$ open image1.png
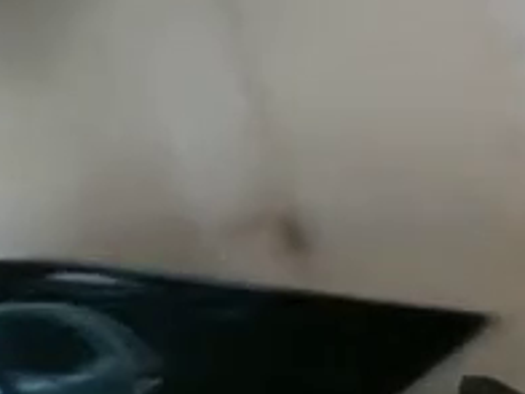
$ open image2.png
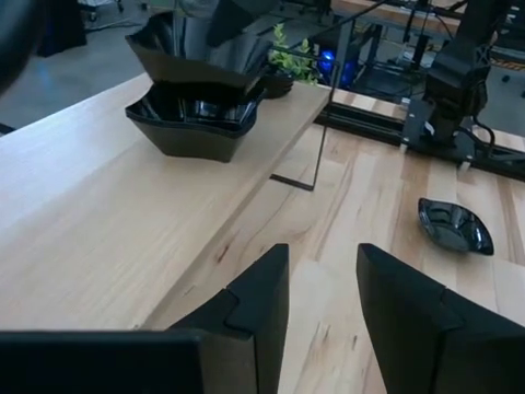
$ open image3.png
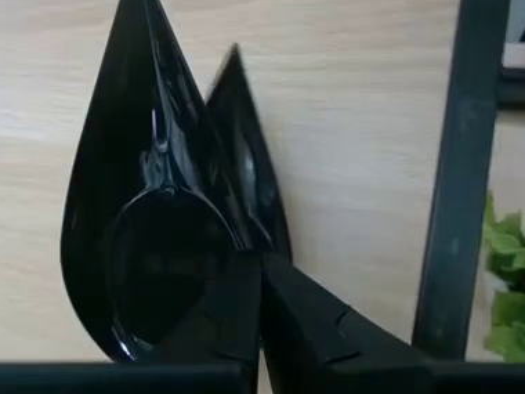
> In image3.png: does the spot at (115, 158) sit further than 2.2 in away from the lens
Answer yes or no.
Yes.
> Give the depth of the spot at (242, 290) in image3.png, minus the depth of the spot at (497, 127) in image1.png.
-1.0 in.
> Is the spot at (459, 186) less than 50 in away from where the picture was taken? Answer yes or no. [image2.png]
Yes.
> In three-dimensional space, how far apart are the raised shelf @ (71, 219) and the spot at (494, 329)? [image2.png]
9.0 in.
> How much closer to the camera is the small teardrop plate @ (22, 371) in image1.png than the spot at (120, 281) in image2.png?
3.2 in.
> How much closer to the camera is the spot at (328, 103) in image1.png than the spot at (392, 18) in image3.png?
1.6 in.
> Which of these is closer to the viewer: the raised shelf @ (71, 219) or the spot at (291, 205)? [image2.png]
The raised shelf @ (71, 219).
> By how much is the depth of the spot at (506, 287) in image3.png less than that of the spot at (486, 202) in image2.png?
12.3 in.
